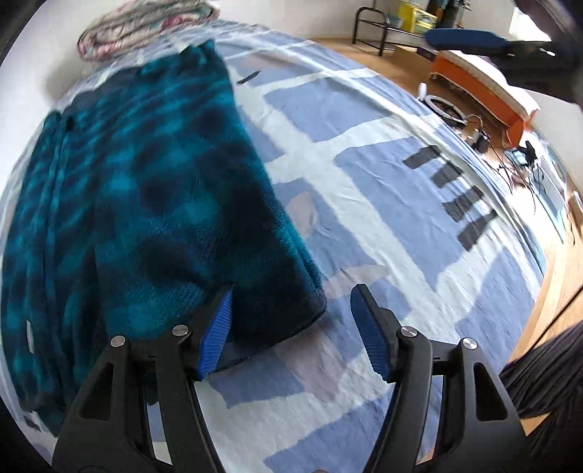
The surface at 319,78 is how far from the camera, in cm? Just the number.
=> 26.5
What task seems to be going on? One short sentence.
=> A robot seems to be folding or straightening a dark plaid garment.
Do you think the surface at 448,118 or the surface at 324,56 is closer to the camera?
=> surface at 324,56
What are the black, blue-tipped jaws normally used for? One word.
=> Gripping
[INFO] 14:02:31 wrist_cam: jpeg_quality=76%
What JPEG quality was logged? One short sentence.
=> The logged JPEG quality was 76%.
Does the surface at 103,269 lie farther from the camera than the surface at 412,65? Answer yes or no.
=> no
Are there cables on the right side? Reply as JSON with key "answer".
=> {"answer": "yes"}
Is the teal plaid garment at pixel 146,204 at less than 20 cm from the camera? Answer yes or no.
=> yes
